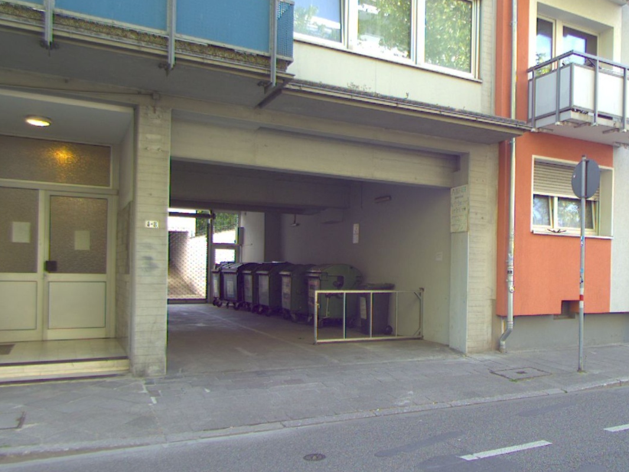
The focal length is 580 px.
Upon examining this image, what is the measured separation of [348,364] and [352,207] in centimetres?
641

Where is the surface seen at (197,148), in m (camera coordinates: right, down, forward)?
(-1.63, -1.19, 8.74)

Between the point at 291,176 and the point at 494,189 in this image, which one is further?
the point at 291,176

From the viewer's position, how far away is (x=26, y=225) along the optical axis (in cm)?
973

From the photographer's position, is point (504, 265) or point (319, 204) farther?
point (319, 204)

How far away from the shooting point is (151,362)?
7.85 meters

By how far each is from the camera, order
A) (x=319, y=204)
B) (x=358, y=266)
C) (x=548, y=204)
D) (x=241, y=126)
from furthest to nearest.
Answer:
(x=319, y=204), (x=358, y=266), (x=548, y=204), (x=241, y=126)

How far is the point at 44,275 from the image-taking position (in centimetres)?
976

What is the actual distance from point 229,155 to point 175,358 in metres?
2.91

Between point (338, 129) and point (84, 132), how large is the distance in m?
3.98

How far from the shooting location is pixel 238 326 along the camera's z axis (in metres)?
12.6

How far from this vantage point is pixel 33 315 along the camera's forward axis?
9.71 metres

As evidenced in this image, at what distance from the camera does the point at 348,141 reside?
959 centimetres

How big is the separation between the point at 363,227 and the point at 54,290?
666 cm

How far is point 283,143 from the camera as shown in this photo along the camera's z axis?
921cm

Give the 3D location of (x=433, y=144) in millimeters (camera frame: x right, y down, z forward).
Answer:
(2010, -1484, 9678)

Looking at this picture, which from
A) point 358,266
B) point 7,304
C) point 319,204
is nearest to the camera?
point 7,304

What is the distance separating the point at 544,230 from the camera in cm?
1021

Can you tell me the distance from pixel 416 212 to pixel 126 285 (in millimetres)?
5824

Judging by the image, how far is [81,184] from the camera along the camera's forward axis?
9.99 metres

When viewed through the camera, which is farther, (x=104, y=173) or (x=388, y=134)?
(x=104, y=173)

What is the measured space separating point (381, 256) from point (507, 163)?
3994 mm

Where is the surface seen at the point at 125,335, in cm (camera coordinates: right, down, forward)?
(-243, 126, 804)
